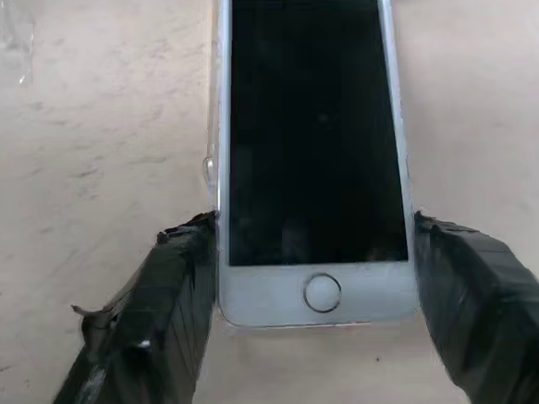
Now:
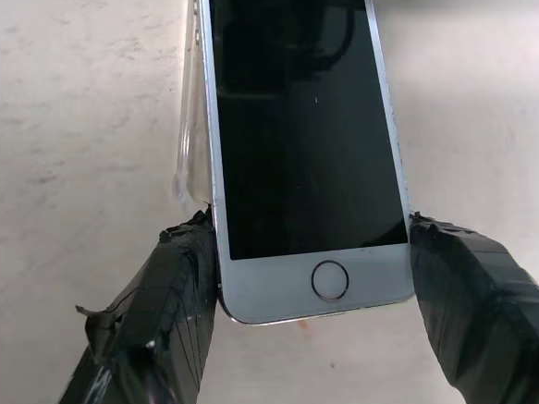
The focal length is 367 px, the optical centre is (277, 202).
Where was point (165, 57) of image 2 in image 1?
[192, 54]
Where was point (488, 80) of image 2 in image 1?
[537, 48]
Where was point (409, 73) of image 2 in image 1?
[443, 48]
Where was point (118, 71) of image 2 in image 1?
[151, 70]
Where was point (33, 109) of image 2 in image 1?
[75, 110]
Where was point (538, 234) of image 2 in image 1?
out of view
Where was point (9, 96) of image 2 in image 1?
[55, 100]
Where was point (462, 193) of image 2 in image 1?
[517, 170]
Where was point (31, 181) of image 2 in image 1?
[73, 175]
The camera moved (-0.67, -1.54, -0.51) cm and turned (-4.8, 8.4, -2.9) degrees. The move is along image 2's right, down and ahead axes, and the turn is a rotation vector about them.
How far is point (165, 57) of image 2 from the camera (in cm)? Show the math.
In image 1: (192, 54)
Lens distortion: small
Corrected for the turn = (192, 54) rotated by (4.8, -8.4, 2.9) degrees = (137, 3)
Disparity in y = 3 - 57 = -54 px
Pixels from centre = 3 - 202 = -199 px
Depth = (focal length * move down - pixels from centre * move ahead) / disparity = (367 * (-1.54) - (-199) * (-0.51)) / (-54) = (-565.18 - 101.49) / (-54) = -666.67 / (-54) = 12.3 cm
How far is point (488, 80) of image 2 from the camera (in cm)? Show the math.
In image 1: (537, 48)
Lens distortion: small
Corrected for the turn = (537, 48) rotated by (4.8, -8.4, 2.9) degrees = (478, 38)
Disparity in y = 38 - 80 = -42 px
Pixels from centre = 38 - 202 = -164 px
Depth = (focal length * move down - pixels from centre * move ahead) / disparity = (367 * (-1.54) - (-164) * (-0.51)) / (-42) = (-565.18 - 83.64) / (-42) = -648.82 / (-42) = 15.4 cm
